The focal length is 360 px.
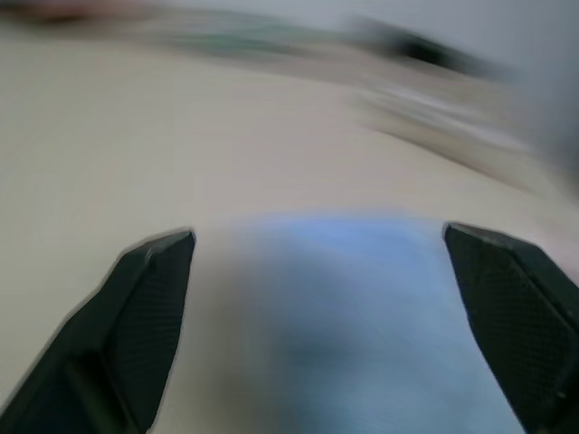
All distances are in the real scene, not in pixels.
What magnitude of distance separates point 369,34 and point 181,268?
88.6 cm

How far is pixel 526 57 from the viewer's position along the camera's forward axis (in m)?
0.854

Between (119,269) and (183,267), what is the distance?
2.2 cm

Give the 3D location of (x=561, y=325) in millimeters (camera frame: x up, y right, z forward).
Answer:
(-19, 48, 61)

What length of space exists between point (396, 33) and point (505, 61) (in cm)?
27.5

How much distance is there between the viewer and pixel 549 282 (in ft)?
0.212

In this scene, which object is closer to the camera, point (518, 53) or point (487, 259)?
point (487, 259)

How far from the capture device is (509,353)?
0.073 m

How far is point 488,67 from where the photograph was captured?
858 mm

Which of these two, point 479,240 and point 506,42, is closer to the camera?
point 479,240

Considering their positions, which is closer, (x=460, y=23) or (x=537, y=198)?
(x=537, y=198)

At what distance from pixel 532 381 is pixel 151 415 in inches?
2.91

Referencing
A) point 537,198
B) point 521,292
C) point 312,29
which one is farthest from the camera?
point 312,29

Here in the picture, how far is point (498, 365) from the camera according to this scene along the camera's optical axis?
0.256 ft

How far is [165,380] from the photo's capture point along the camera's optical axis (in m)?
0.077

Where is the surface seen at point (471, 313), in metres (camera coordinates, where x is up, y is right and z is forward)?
(-0.024, 0.047, 0.089)

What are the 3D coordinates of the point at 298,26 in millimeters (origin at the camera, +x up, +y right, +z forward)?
(442, 31, 824)

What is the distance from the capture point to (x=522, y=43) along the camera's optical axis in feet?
2.770

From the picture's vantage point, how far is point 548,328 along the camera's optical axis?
0.062 m

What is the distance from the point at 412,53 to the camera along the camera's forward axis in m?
0.848

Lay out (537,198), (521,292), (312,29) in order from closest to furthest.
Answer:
(521,292) < (537,198) < (312,29)
